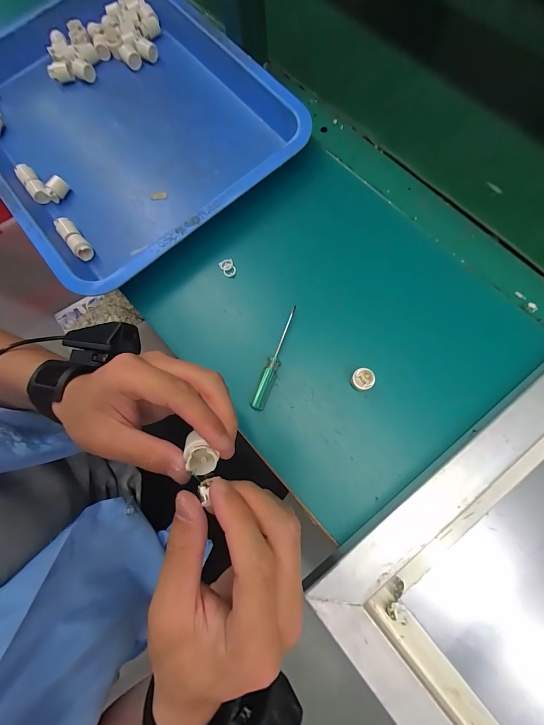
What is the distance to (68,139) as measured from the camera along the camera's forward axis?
19.54 inches

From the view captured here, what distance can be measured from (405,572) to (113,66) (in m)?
0.73

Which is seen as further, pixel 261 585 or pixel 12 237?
pixel 12 237

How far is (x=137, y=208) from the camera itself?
1.910 feet

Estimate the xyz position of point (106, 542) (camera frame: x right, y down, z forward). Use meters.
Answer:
(-0.169, 0.184, 0.322)

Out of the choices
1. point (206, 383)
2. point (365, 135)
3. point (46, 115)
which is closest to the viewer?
point (206, 383)

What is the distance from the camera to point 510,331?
33.1 centimetres

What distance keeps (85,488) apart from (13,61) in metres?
0.60

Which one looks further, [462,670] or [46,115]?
[46,115]

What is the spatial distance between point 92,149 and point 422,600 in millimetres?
738

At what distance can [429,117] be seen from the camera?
384 millimetres

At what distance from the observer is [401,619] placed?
267mm

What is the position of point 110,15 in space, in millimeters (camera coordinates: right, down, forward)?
(-232, -502, 447)

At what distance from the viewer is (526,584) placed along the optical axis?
0.903 ft

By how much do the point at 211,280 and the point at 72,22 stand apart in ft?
1.35

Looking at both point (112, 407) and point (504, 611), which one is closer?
point (112, 407)

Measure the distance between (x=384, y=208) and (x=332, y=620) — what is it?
1.383 feet

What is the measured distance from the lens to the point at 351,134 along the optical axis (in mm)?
392

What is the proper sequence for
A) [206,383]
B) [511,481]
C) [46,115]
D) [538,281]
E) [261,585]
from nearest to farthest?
[261,585], [206,383], [511,481], [538,281], [46,115]

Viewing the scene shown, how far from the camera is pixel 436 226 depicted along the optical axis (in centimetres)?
35.5

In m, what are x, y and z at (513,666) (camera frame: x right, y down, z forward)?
(0.205, 0.258, 0.264)

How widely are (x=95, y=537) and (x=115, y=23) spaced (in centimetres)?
67.5

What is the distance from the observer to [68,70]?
1.422 feet
